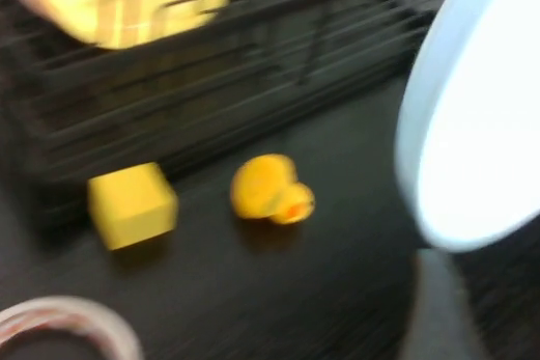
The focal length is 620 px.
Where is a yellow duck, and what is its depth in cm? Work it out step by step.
Pixel: (265, 190)
Endpoints: (272, 155), (272, 220)
Apparent size = 220 − 155 = 65 px
Real size ≈ 4.7 cm
Depth = focal length × real size / apparent size = 620 × 4.7 / 65 = 44.8 cm
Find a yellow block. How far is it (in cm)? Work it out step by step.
Pixel: (132, 200)
Endpoints: (123, 170), (143, 239)
Apparent size = √((143 − 123)² + (239 − 170)²) = 72 px
Real size ≈ 4.8 cm
Depth = focal length × real size / apparent size = 620 × 4.8 / 72 = 41.3 cm
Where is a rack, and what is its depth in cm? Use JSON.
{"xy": [314, 29], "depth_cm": 61.1}
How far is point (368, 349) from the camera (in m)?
0.408
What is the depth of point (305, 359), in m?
0.392
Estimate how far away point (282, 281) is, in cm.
42.6
